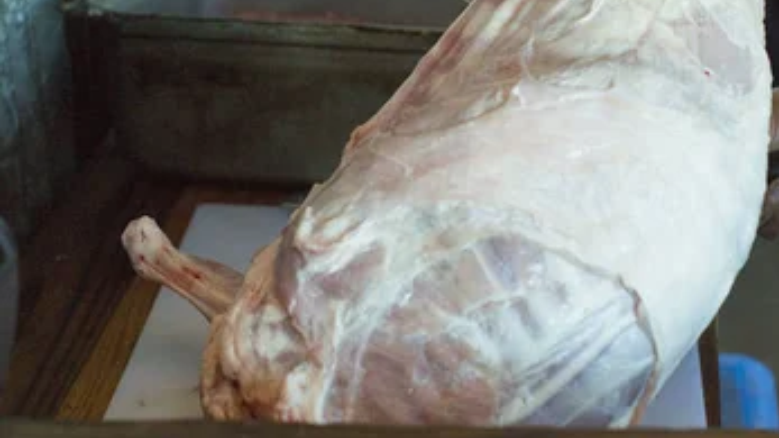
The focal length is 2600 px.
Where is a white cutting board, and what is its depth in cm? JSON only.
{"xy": [187, 331], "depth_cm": 233.3}
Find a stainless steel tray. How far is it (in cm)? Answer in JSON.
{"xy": [248, 46], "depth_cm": 252.2}
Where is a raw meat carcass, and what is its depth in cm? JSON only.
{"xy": [517, 108], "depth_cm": 203.5}
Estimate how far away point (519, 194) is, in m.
1.978
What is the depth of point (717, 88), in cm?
205.8
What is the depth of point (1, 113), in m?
2.465
